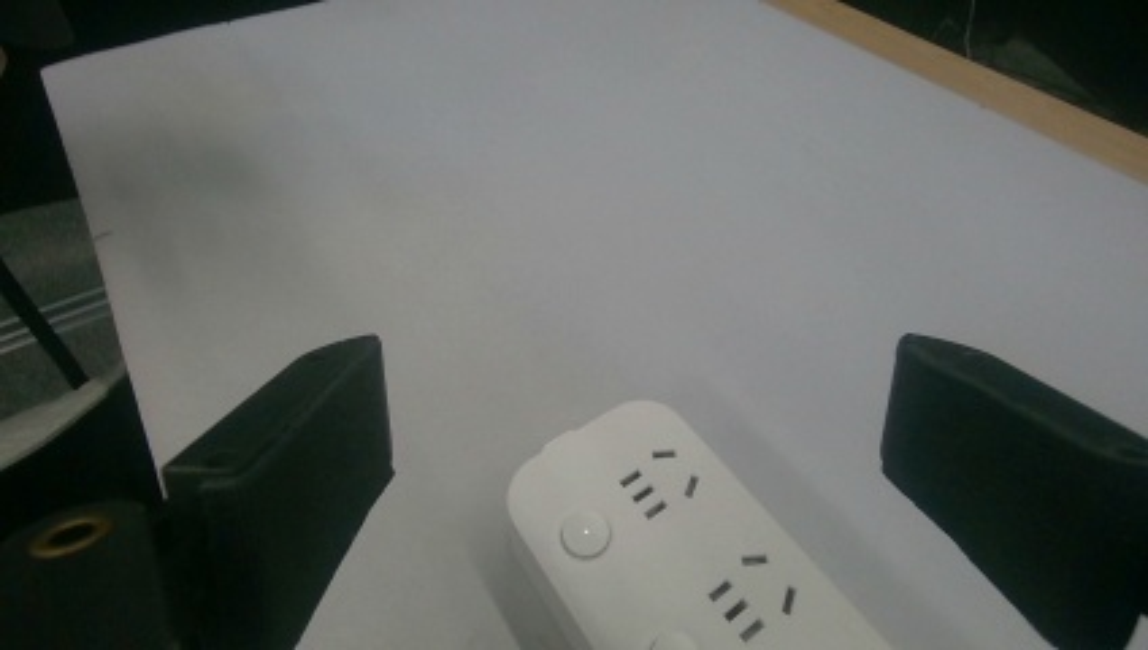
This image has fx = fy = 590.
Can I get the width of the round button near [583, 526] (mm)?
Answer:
15 millimeters
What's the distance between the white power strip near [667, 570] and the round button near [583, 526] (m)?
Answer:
0.027 meters
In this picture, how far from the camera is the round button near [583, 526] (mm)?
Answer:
178 millimeters
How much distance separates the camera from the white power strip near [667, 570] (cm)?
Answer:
17.1 centimeters
